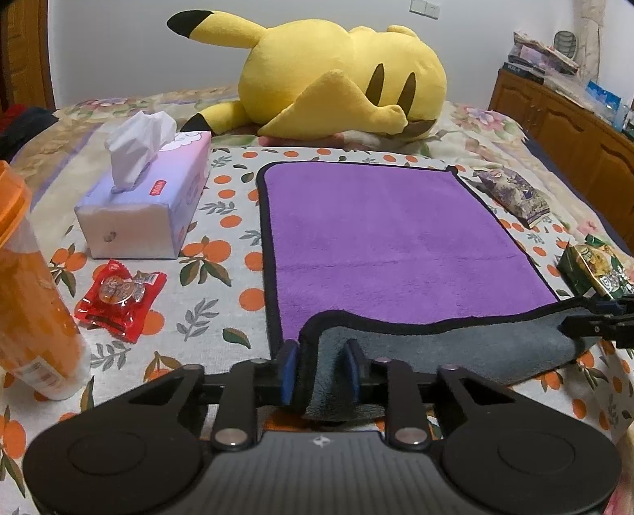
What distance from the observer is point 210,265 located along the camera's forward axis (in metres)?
0.24

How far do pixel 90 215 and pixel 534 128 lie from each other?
186.0 cm

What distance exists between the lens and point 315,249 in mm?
261

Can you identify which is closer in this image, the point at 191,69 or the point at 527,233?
the point at 527,233

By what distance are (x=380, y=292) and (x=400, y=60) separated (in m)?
0.45

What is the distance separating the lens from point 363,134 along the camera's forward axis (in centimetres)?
53.2

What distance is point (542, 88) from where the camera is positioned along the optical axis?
111.2 centimetres

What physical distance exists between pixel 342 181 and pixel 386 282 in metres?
0.16

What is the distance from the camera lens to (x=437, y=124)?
2.281ft

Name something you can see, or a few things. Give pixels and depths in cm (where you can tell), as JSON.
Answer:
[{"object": "yellow plush", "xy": [341, 87], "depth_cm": 38.2}, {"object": "tissue box", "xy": [148, 206], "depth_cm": 20.2}, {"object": "red candy pack", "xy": [119, 294], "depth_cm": 18.6}, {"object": "purple towel", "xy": [394, 238], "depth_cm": 28.7}, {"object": "orange bottle", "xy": [25, 300]}]

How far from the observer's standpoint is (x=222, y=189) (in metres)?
0.33

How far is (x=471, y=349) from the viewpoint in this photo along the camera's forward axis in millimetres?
183

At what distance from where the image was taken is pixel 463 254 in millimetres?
286

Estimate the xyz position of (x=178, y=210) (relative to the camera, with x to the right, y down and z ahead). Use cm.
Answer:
(-11.3, -3.9, 22.9)

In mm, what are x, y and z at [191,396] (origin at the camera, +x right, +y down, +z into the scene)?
(-36, 39, 74)

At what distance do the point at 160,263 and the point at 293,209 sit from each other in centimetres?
13.7

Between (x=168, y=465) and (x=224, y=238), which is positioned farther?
(x=224, y=238)

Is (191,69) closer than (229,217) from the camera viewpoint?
No
